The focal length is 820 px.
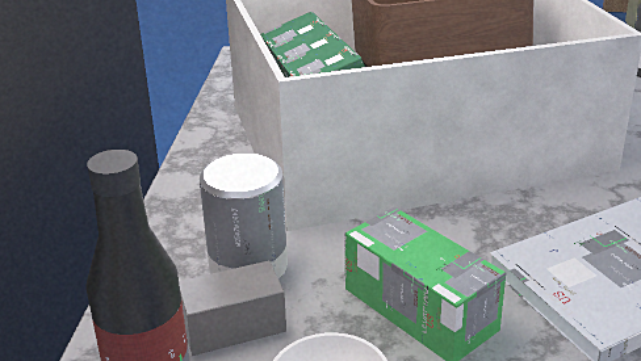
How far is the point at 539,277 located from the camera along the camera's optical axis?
74.9cm

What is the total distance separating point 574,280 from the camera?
74.4cm

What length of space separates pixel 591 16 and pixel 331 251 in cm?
41.6

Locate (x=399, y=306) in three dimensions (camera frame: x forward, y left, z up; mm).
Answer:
(713, -69, -109)

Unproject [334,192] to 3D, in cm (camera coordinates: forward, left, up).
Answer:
(84.7, -1.5, -1.2)

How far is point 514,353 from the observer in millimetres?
694

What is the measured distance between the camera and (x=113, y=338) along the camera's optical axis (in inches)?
22.32

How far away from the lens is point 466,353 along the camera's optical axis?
0.693m

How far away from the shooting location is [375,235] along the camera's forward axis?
733 millimetres

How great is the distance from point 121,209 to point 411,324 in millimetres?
291

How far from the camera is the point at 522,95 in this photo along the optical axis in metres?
0.848

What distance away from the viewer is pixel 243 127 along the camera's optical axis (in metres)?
1.050
